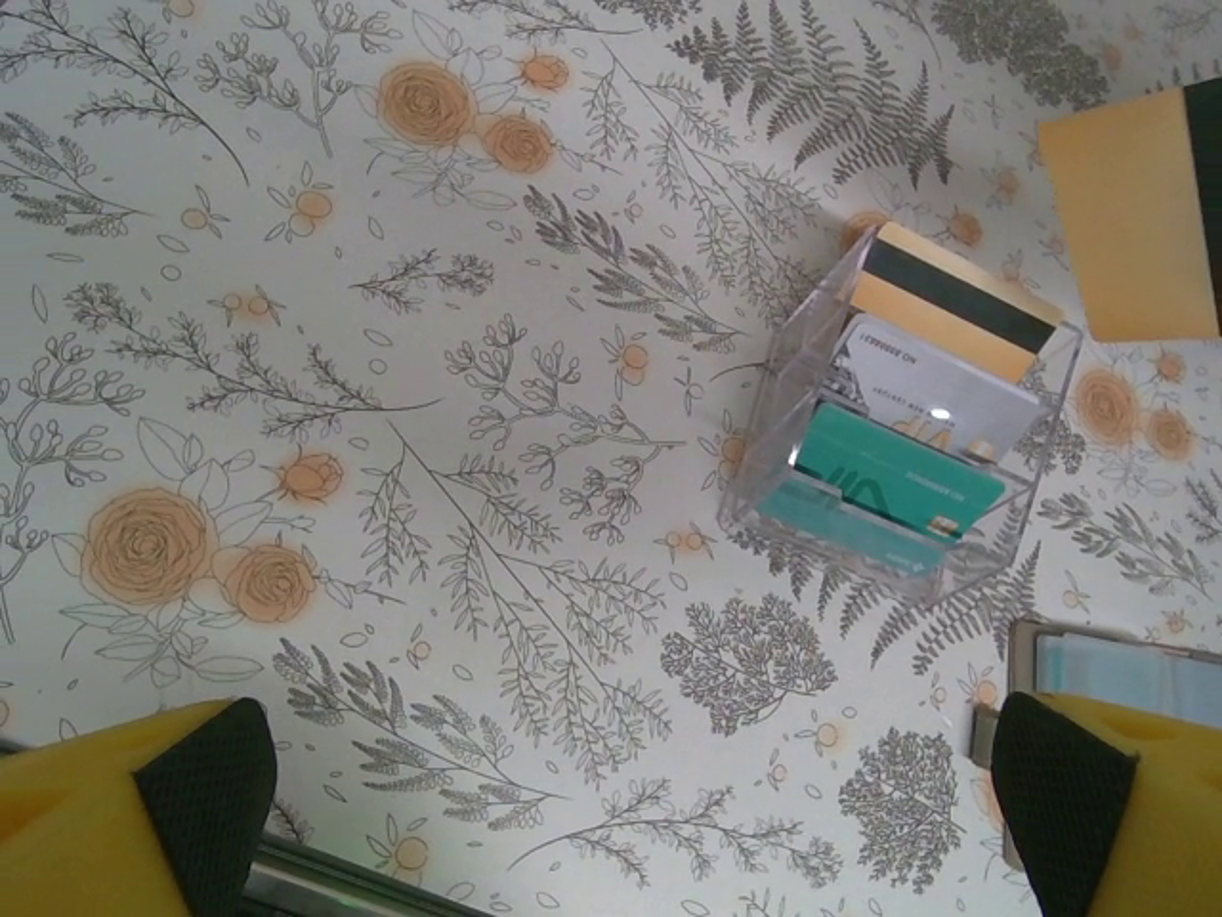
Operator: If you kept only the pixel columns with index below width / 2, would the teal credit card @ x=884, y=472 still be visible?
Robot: No.
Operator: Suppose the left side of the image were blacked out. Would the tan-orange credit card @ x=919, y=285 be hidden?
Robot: No.
